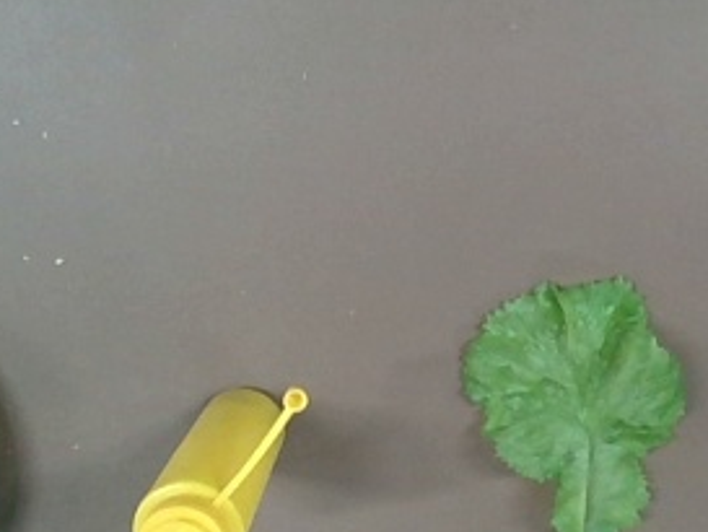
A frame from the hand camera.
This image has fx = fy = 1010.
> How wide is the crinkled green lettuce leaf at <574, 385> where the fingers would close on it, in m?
0.110 meters
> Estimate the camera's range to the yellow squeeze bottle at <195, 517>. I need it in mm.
423 millimeters
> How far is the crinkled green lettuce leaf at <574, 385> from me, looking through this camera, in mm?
563 millimeters
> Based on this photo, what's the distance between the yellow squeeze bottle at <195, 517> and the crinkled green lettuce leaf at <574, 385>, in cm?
22.5 centimeters
